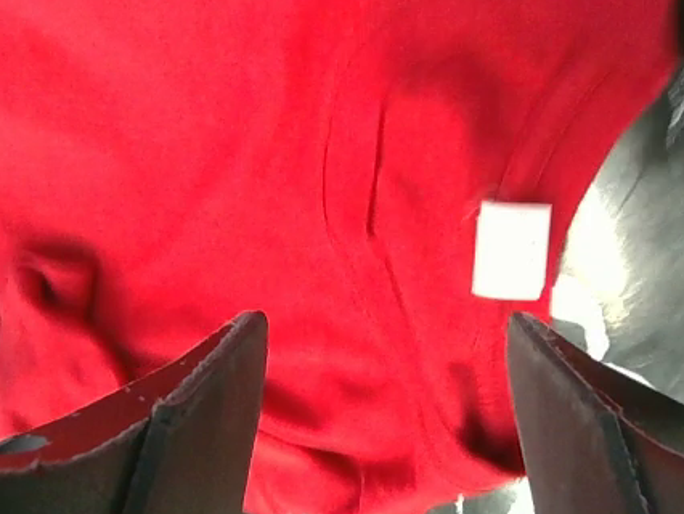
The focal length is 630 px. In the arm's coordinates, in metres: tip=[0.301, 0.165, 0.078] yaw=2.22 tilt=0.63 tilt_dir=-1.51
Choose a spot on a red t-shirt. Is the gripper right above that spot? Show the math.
Red t-shirt: at (201, 90)
Going straight down, the gripper lands at: (479, 232)
Offset right in the image ≈ -0.115 m
Offset up in the image ≈ 0.025 m
Image right, in the arm's axes = (cos(yaw), sin(yaw)) = (cos(2.22), sin(2.22)) = (-0.605, 0.797)
Image up, in the arm's axes = (-sin(yaw), cos(yaw)) = (-0.797, -0.605)
Move = offset right × image right + offset up × image up = -0.115 × (-0.605, 0.797) + 0.025 × (-0.797, -0.605) = (0.050, -0.107) m
Target = tip + move = (0.301, 0.165) + (0.050, -0.107) = (0.351, 0.058) m
Length of the move = √(0.050² + (-0.107)²) = 0.118 m
Lined up (within 0.02 m)? 0.118 ≥ 0.02, so no
